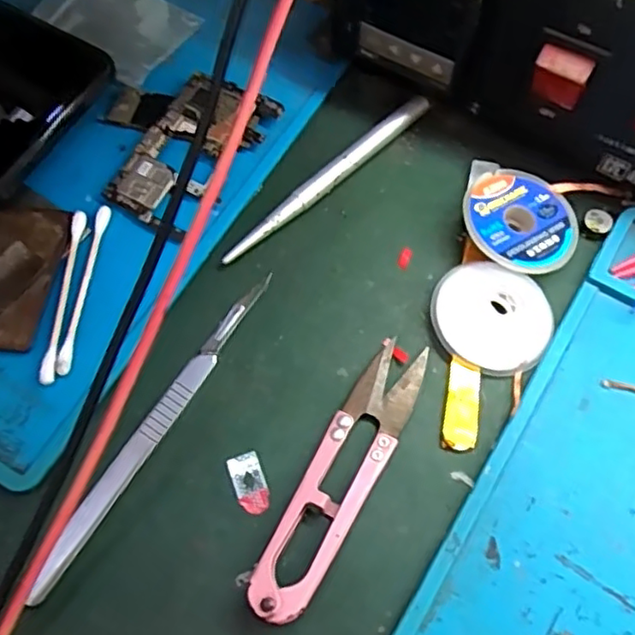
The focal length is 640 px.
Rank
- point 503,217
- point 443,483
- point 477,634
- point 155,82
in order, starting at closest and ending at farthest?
point 477,634 → point 443,483 → point 503,217 → point 155,82

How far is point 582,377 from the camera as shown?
0.229 m

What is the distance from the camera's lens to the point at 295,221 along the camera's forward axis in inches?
10.25

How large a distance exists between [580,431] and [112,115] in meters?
0.225

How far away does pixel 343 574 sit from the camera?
8.07 inches

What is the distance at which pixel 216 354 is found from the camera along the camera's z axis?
0.777 ft

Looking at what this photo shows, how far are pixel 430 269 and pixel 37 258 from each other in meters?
0.152

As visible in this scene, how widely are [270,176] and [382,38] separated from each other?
0.070 metres

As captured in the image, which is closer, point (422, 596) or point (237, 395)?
point (422, 596)

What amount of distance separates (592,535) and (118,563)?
153 mm

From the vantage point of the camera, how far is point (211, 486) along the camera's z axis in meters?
0.216

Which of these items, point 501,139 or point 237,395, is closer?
point 237,395

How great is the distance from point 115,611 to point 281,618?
0.053 meters

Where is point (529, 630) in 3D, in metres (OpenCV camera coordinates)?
(0.064, 0.095, 0.195)

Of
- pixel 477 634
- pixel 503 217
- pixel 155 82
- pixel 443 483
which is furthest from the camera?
pixel 155 82

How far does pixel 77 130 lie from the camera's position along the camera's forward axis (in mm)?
275

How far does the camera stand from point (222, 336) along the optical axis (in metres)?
0.241

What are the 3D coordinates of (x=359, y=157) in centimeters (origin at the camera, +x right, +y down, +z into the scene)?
(1.7, -6.6, 26.7)

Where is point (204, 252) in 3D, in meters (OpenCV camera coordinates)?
(-0.044, -0.025, 0.253)

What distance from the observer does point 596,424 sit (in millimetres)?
222

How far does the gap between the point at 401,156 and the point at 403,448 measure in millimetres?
125

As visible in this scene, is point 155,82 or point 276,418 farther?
point 155,82

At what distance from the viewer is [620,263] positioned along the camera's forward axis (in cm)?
24.7
